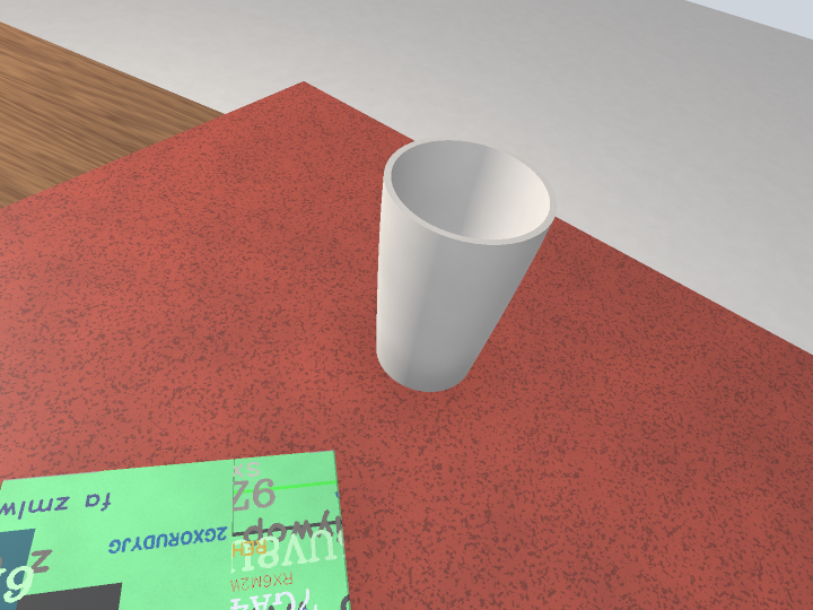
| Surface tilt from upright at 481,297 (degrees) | 4 |
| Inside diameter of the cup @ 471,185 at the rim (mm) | 78 |
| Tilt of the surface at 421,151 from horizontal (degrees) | 87 |
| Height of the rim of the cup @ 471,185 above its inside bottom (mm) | 129 |
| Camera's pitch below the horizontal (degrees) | 47 |
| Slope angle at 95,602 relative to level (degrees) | 0 |
